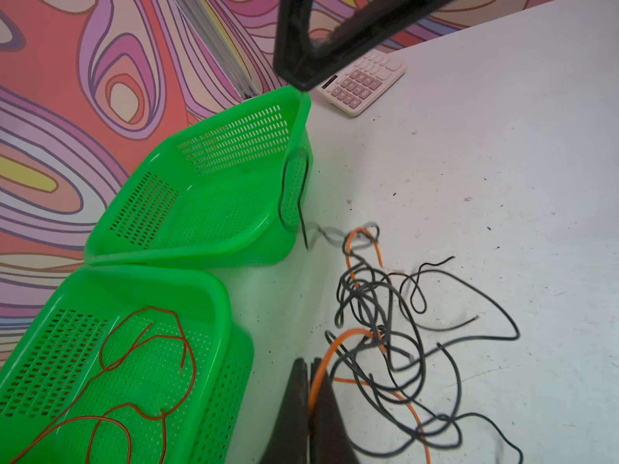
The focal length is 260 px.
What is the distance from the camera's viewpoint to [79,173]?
1.438 ft

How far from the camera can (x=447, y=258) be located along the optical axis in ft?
0.85

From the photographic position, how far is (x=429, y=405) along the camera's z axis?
0.21 meters

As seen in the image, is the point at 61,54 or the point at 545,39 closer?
the point at 545,39

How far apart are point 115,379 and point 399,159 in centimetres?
49.7

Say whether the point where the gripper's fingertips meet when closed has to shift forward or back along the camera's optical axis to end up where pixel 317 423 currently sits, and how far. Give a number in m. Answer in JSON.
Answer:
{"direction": "back", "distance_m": 0.030}

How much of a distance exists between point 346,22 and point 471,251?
23.8 cm

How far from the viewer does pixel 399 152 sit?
35.3 cm

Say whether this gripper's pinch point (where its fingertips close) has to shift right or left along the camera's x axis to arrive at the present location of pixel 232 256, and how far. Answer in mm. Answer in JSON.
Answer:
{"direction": "left", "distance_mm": 76}

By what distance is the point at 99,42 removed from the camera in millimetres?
452

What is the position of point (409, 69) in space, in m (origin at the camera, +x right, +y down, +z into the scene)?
(0.166, -0.253, 0.428)

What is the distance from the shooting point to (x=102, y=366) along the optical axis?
0.40 metres

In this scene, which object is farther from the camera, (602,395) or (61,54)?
(61,54)

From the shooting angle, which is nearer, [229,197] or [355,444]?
[355,444]

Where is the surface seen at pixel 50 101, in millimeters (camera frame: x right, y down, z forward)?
(-413, -194, 404)

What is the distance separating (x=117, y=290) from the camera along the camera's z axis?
0.41 m

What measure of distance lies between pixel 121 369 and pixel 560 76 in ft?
2.22

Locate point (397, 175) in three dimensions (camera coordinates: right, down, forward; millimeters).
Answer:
(114, -68, 335)

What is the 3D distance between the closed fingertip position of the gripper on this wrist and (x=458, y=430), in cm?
17.8

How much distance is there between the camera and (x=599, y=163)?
0.24m

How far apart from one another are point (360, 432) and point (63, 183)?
1.785ft

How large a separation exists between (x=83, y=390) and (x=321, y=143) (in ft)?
1.69

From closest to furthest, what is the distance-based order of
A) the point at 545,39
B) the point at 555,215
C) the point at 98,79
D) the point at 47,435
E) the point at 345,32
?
1. the point at 345,32
2. the point at 555,215
3. the point at 545,39
4. the point at 47,435
5. the point at 98,79

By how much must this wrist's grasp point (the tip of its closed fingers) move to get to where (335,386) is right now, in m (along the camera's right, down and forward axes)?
(0.026, 0.088, 0.154)

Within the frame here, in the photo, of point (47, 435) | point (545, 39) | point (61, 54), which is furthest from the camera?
point (61, 54)

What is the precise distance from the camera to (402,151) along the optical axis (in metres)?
0.35
